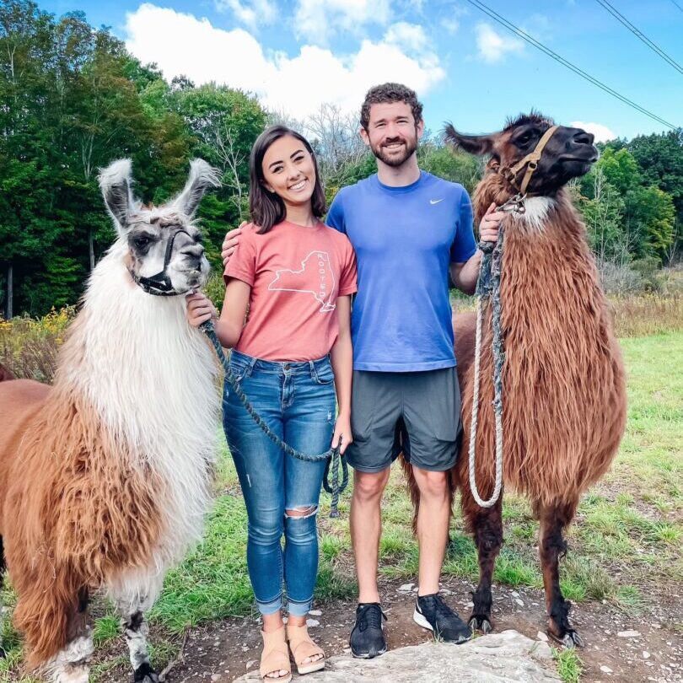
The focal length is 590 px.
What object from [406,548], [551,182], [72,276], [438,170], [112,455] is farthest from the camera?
[438,170]

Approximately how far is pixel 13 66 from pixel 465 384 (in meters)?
26.2

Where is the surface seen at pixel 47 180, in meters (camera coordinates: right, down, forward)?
(-10.91, -6.00, 21.77)

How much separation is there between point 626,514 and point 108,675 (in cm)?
344

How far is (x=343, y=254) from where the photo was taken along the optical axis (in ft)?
7.96

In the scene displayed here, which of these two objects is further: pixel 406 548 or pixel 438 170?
pixel 438 170

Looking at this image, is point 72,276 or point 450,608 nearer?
point 450,608

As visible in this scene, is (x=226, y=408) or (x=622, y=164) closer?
(x=226, y=408)

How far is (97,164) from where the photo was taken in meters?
24.3

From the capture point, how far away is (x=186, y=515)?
2.15 m

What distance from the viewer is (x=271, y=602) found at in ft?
7.76

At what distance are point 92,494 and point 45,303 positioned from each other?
2228 centimetres

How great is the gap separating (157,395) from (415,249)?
3.87 feet

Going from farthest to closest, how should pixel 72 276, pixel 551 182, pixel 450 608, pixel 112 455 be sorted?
pixel 72 276 > pixel 450 608 > pixel 551 182 > pixel 112 455

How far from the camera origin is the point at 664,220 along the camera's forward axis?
142 ft

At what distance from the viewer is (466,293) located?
9.30 ft

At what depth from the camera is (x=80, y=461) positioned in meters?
2.05

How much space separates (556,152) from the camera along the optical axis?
241 cm

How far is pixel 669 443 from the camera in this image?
5797mm

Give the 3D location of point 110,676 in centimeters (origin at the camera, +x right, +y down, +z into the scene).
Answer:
(-103, 149, 261)

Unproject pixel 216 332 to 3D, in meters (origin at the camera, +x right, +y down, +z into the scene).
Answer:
(-0.47, -0.03, 2.18)

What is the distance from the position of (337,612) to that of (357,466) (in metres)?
0.91

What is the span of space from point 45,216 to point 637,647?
936 inches
